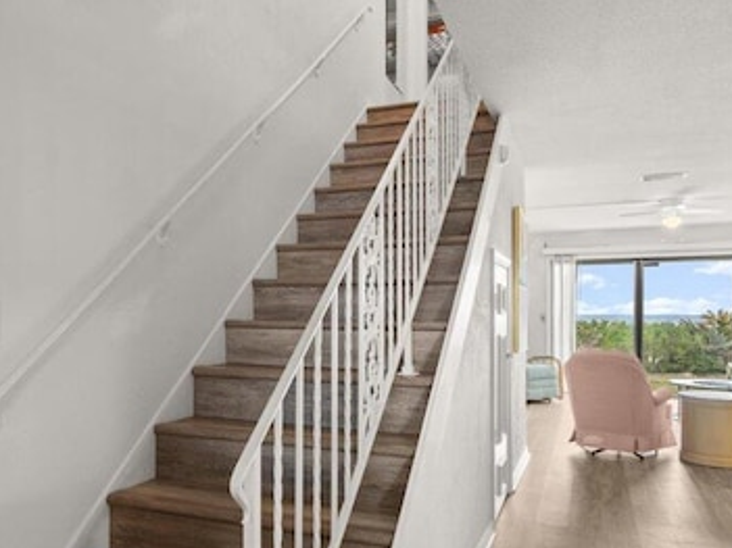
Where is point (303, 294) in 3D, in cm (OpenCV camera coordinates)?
(-29, 10, 294)

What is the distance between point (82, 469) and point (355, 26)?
11.5 ft

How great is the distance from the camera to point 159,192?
7.97ft

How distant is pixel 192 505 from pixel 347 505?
1.94 feet

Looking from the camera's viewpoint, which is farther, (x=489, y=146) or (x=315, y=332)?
(x=489, y=146)

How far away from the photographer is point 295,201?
11.6 feet

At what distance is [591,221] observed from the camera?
833cm

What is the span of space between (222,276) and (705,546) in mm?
2892

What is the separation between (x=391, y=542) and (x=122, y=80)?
5.86ft

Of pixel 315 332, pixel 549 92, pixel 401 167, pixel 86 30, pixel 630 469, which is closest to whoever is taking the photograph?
pixel 315 332

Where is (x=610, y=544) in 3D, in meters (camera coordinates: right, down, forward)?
(1.29, 1.45, 3.44)

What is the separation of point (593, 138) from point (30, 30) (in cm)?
334

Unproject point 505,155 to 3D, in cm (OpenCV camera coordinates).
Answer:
(75, -64, 363)

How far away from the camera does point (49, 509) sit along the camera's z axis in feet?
6.06

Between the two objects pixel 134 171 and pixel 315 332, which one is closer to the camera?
pixel 315 332

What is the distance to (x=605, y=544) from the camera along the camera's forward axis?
11.3ft

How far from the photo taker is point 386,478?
212 cm

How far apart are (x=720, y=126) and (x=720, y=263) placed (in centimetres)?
608

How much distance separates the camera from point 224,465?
2.24 meters

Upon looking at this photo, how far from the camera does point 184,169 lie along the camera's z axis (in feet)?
8.51

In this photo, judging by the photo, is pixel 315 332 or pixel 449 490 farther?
pixel 449 490

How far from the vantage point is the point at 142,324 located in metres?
2.31

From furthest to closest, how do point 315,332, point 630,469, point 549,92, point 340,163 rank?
point 630,469, point 340,163, point 549,92, point 315,332
